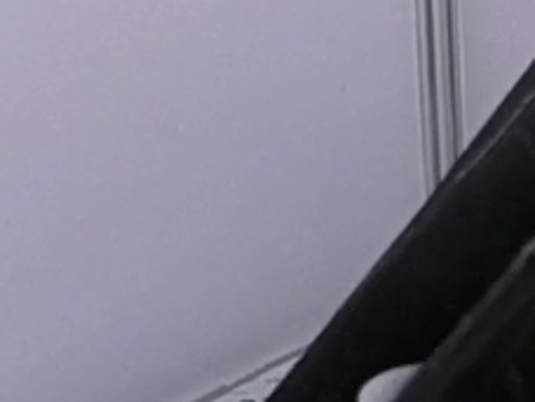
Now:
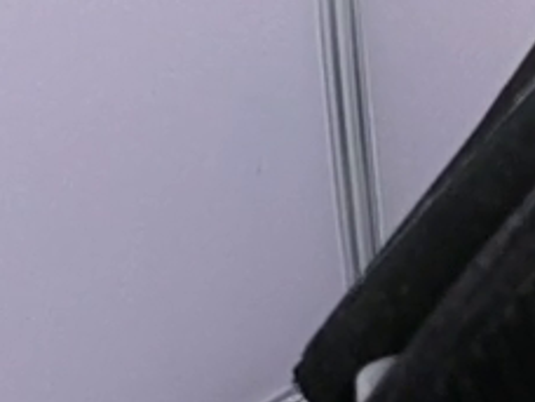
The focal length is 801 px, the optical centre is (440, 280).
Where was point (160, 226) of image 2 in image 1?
[241, 140]
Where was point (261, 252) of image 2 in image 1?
[343, 173]
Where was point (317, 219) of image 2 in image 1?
[401, 143]
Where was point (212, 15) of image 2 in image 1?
out of view
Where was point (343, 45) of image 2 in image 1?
out of view
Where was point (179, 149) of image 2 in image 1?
[264, 63]
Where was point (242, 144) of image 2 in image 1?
[329, 62]
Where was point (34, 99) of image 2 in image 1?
[117, 5]
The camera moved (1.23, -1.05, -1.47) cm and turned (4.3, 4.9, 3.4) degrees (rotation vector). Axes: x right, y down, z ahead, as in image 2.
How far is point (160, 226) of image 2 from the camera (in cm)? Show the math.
Match in image 1: (241, 140)
Lens distortion: too large to triangulate
Estimated depth ≈ 64.3 cm
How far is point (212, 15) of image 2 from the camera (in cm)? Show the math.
Match in image 1: out of view, so can't triangulate
Estimated depth ≈ 65.8 cm
